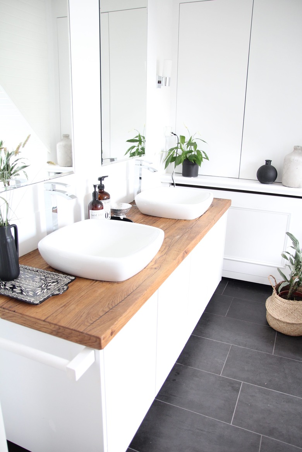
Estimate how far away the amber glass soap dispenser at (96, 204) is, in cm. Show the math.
Edge pixels: (96, 184), (96, 219)
Real span: about 16.4 cm
Span in the image = 219 - 184 = 35 px
Focal length: about 370 px
Depth = focal length * real span / span in the image = 370 * 16.4 / 35 = 173.4 cm
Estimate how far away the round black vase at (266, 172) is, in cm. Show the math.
Edge pixels: (266, 159), (266, 184)
Real span: about 18.2 cm
Span in the image = 184 - 159 = 25 px
Depth = focal length * real span / span in the image = 370 * 18.2 / 25 = 269.4 cm
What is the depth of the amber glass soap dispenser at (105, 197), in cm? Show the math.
Edge pixels: (102, 176), (106, 218)
Real span: about 20.9 cm
Span in the image = sqrt((106 - 102)^2 + (218 - 176)^2) = 42 px
Depth = focal length * real span / span in the image = 370 * 20.9 / 42 = 184.1 cm
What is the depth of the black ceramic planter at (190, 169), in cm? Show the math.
Edge pixels: (188, 159), (188, 177)
Real span: about 14.3 cm
Span in the image = 177 - 159 = 18 px
Depth = focal length * real span / span in the image = 370 * 14.3 / 18 = 293.9 cm
